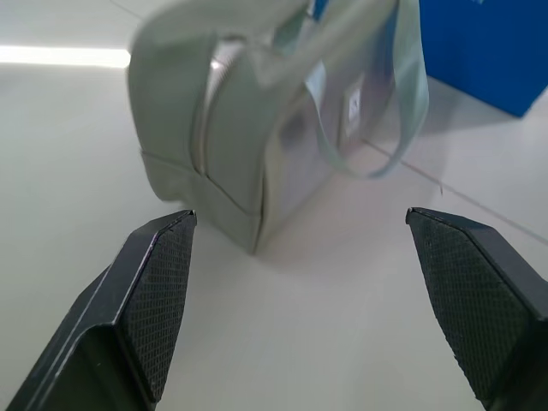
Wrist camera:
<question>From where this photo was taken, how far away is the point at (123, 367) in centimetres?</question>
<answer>~6.0 cm.</answer>
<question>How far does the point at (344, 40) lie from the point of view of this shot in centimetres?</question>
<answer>~20.1 cm.</answer>
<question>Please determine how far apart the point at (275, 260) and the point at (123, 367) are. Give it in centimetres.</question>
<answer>~20.1 cm.</answer>
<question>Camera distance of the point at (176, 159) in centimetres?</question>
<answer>~21.5 cm.</answer>
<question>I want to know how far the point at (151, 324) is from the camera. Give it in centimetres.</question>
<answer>~6.6 cm.</answer>
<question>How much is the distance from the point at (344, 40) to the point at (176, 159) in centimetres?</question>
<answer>~12.6 cm.</answer>
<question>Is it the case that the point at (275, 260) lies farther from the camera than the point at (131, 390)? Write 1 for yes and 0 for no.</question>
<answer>1</answer>
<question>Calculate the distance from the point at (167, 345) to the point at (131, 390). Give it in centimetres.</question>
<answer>~1.1 cm.</answer>
